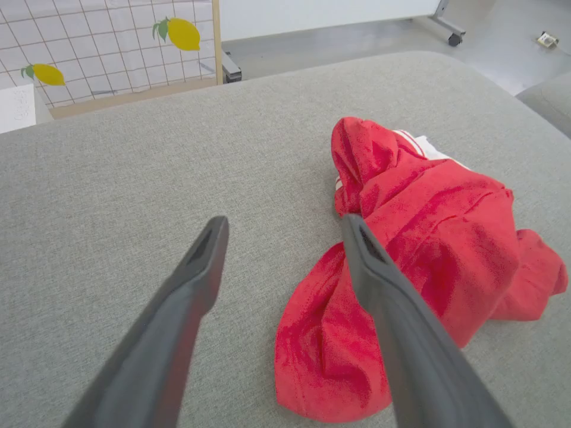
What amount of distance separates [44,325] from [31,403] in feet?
0.15

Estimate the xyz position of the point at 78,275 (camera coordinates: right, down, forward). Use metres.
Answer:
(-0.147, 0.044, 0.199)

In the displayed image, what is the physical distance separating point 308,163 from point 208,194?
106mm

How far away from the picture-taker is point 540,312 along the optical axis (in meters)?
0.23

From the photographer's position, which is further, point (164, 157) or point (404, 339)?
point (164, 157)

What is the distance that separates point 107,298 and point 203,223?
0.283ft

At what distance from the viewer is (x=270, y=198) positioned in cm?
26.1

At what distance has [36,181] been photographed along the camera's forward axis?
23.8 centimetres

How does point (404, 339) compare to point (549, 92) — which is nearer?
point (404, 339)

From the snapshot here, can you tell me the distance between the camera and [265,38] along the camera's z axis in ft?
3.70

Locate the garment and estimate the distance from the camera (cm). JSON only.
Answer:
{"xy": [430, 225], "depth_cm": 18.5}

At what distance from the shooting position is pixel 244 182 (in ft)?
0.88

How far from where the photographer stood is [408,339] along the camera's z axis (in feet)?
0.20

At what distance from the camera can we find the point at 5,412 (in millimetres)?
153

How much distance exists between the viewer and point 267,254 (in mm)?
231

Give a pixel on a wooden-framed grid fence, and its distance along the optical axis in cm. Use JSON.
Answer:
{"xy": [73, 47], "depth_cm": 61.4}

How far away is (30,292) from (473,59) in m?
1.78

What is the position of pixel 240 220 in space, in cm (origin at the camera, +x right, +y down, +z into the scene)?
(-3.8, 0.5, 24.4)
